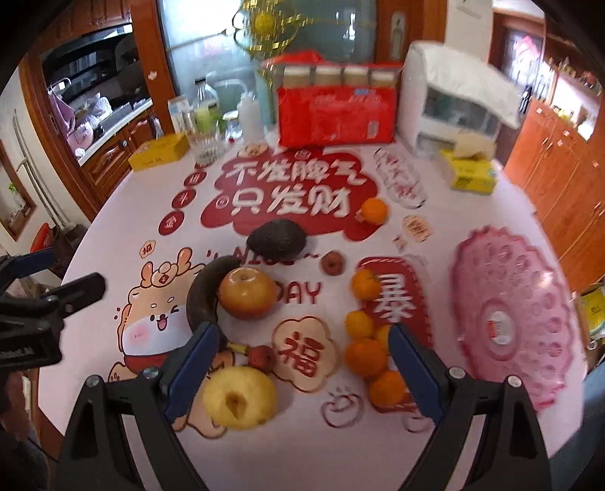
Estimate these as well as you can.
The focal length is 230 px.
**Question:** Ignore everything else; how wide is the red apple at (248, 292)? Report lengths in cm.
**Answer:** 6.2 cm.

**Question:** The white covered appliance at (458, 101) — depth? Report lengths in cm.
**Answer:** 34.0 cm.

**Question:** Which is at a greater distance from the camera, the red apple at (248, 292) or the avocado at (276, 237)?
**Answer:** The avocado.

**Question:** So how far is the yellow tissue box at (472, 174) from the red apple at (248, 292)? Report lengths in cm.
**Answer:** 49.1 cm.

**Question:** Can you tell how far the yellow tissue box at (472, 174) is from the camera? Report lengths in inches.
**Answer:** 14.6 in.

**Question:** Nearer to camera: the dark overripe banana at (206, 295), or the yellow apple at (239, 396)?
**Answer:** The yellow apple.

